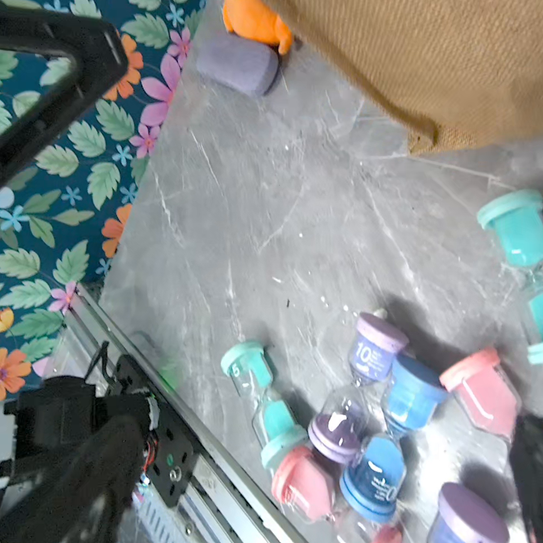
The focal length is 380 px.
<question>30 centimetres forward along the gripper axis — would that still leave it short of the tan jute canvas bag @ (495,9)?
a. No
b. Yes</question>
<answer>a</answer>
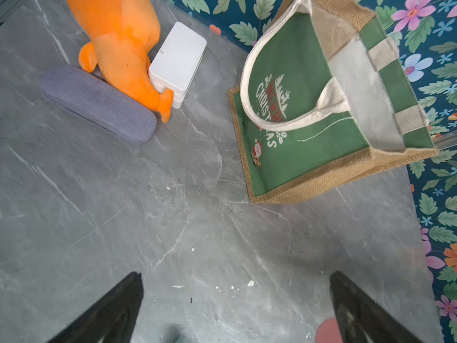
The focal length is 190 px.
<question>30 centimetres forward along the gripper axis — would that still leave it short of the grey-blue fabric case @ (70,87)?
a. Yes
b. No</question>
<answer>b</answer>
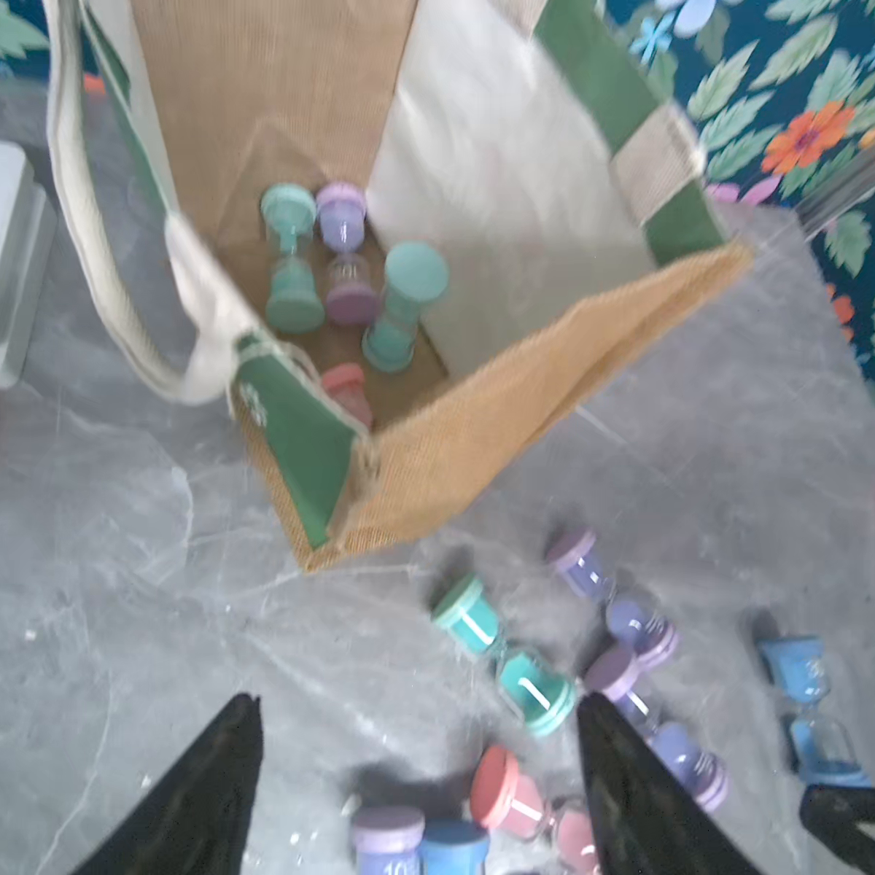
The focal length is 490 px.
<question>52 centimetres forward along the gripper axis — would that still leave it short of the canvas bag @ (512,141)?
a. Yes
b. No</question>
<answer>b</answer>
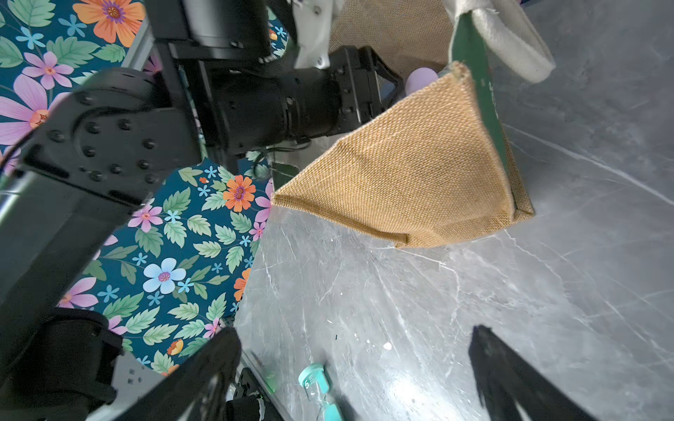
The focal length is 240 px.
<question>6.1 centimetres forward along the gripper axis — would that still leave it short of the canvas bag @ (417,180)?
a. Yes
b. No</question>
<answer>a</answer>
